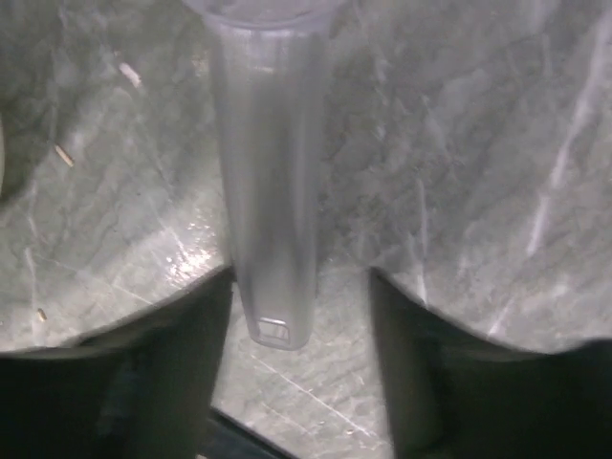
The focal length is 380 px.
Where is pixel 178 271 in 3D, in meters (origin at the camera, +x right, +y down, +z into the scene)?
(-0.054, 0.017, 0.150)

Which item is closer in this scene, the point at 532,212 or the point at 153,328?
the point at 153,328

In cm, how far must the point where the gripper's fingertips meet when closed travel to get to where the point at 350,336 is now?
4.2

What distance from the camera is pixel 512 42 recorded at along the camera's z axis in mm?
111

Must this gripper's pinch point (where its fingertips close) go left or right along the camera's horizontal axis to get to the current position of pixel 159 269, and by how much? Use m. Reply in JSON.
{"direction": "left", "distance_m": 0.056}

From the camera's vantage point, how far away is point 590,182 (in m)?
0.134

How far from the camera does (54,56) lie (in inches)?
4.38

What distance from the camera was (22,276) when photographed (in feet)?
0.495

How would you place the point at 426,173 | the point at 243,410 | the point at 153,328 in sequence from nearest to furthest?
the point at 153,328 → the point at 426,173 → the point at 243,410

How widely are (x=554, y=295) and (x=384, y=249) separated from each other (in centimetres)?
7.9

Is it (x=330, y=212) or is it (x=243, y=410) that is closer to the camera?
(x=330, y=212)

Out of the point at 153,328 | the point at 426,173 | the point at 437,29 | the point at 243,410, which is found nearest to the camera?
the point at 153,328

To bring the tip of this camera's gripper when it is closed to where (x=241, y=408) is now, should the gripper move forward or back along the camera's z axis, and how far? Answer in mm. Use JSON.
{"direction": "forward", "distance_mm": 45}

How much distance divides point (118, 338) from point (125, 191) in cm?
7.1

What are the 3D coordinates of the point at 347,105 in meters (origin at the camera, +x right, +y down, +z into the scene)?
(0.011, -0.039, 0.120)

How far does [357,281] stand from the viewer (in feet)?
0.505

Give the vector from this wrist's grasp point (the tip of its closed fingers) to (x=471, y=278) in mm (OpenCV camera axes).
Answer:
(71, 3, 5)

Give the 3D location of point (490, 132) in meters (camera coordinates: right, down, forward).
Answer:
(0.059, -0.032, 0.124)

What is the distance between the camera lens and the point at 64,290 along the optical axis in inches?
6.07

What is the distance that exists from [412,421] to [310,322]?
0.276 feet

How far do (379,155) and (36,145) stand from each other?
0.377 feet

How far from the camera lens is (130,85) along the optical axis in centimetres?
11.6

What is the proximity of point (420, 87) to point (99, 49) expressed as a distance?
0.098 metres

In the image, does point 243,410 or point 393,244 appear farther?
point 243,410

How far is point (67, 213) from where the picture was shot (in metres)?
0.137

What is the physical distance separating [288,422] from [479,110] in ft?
0.577

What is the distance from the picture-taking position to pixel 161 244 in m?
0.144
